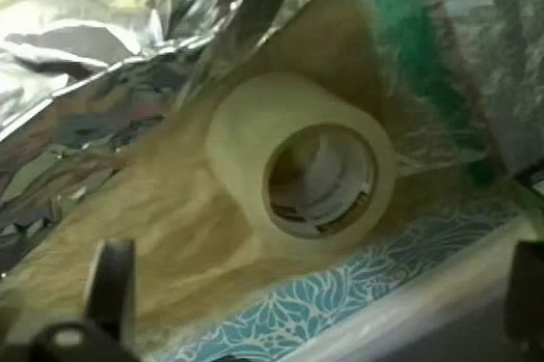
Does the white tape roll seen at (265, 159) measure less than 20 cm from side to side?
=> Yes.
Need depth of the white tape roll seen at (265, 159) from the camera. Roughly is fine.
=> 27 cm.
